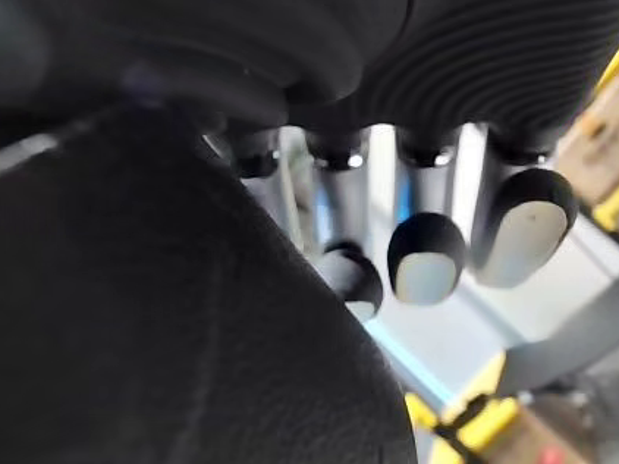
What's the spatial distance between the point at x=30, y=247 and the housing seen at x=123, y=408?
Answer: 1.8 cm
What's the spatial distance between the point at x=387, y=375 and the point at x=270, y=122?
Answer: 4.8 cm
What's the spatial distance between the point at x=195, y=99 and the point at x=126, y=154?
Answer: 1.3 cm
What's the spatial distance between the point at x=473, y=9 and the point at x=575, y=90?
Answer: 2.9 cm
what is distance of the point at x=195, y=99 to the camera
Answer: 6.6 cm
